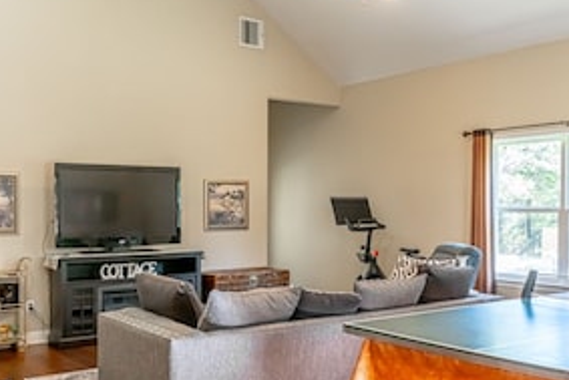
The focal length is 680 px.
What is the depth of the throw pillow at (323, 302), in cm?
380.1
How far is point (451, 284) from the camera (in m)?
4.414
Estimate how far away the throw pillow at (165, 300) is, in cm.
373.4
